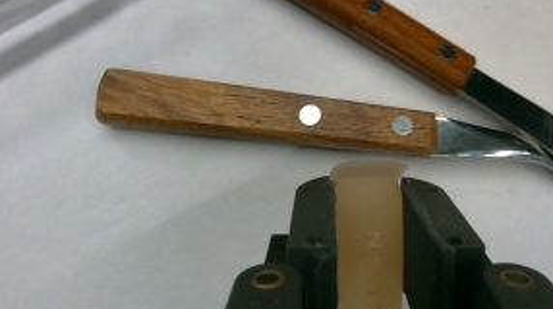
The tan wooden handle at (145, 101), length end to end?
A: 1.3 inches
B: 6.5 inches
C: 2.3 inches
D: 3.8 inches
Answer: D
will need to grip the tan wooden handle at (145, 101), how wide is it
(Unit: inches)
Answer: 0.5 inches
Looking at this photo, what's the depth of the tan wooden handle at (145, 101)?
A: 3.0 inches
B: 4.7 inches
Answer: B
